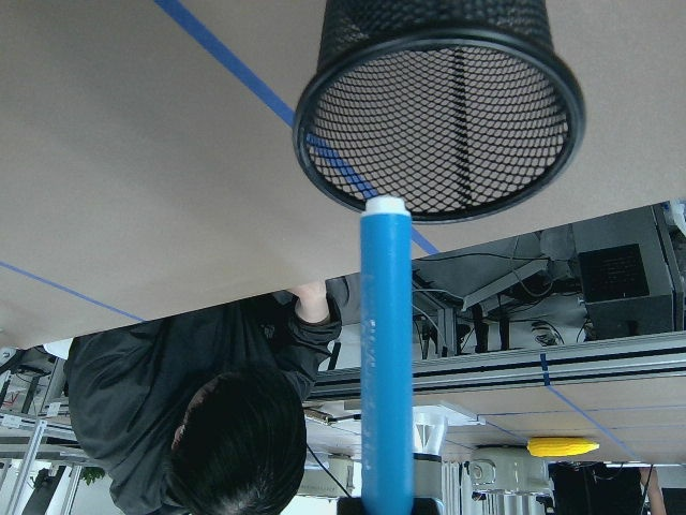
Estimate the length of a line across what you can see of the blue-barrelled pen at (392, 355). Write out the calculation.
True size ~ 1.3 cm
Opposite edges: (361, 355), (411, 355)
Size in the image = 411 - 361 = 50 px
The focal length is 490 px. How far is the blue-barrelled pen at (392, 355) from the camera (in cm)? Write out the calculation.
Distance from the camera = focal length * true size / size in the image = 490 * 1.3 / 50 = 12.7 cm
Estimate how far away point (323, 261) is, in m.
0.452
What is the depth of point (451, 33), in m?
0.121
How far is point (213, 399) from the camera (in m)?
0.763
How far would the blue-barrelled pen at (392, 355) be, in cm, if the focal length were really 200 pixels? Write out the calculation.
Distance from the camera = focal length * true size / size in the image = 200 * 1.3 / 50 = 5.2 cm
